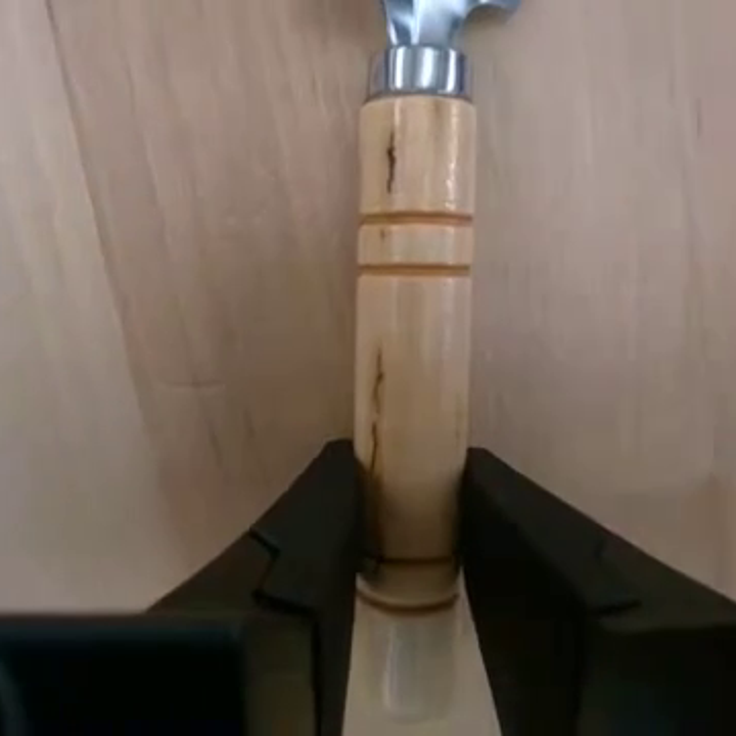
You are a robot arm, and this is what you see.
The range from the camera to the wooden handle located at (420, 129) is 89 millimetres.
The length of the wooden handle located at (420, 129) is about 71 millimetres.
Width-wise, the wooden handle located at (420, 129) comes in at 16 millimetres.
